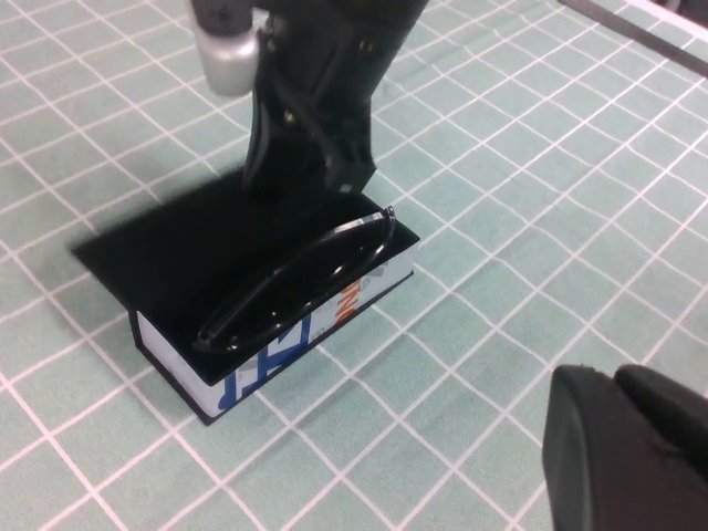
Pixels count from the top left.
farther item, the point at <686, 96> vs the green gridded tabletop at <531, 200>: point at <686, 96>
